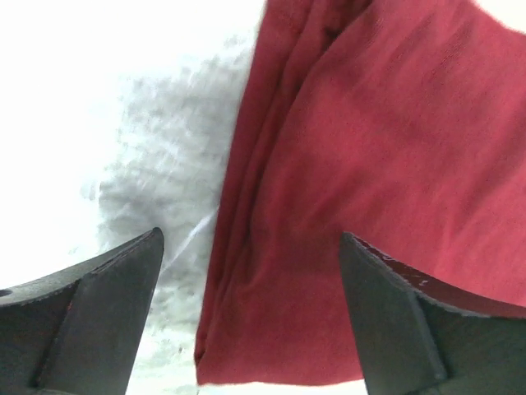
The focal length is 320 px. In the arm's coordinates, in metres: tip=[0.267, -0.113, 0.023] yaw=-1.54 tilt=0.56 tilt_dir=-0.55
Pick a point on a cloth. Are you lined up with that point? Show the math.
Cloth: pixel (380, 131)
Spot straight below the gripper: (248, 236)
Offset right in the picture ≈ 0.064 m
Offset up in the picture ≈ 0.046 m
Picture right, in the arm's axes = (cos(yaw), sin(yaw)) = (cos(-1.54), sin(-1.54)) = (0.031, -1.000)
Picture up, in the arm's axes = (-sin(yaw), cos(yaw)) = (1.000, 0.031)
Move = offset right × picture right + offset up × picture up = 0.064 × (0.031, -1.000) + 0.046 × (1.000, 0.031) = (0.048, -0.063) m
New position = tip + move = (0.267, -0.113) + (0.048, -0.063) = (0.315, -0.176) m
Distance to move = √(0.048² + (-0.063)²) = 0.079 m
Lined up (within 0.02 m)? 0.079 ≥ 0.02, so no
